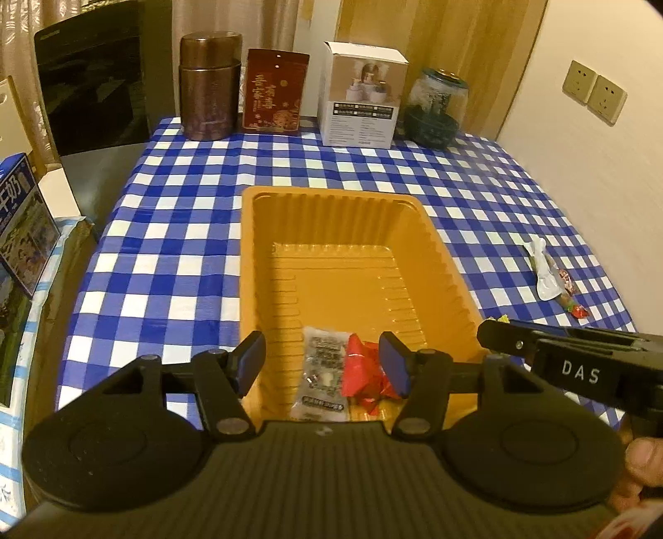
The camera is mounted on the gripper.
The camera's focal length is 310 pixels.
### distance from camera to point [227, 171] in centimeters?
44.5

### Compared to point [499, 332], how much farther from the lens is point [392, 187] in centimeters?
31.1

### Give me the depth of point [376, 139]. Answer in centimeters.
54.5

### Is point [346, 317] less than 73 cm out from the lens?
yes

### Which one is farther, camera-wise: point [225, 312] or point [278, 142]?
point [278, 142]

### how far between point [499, 332] and point [392, 187]
Answer in centimeters.
35.2

### I'd like to know the distance between point [346, 317] and point [278, 142]. Answer in centimeters.
36.0

### What's the straight distance from point [376, 139] over to point [227, 171] in centimeters?
28.1

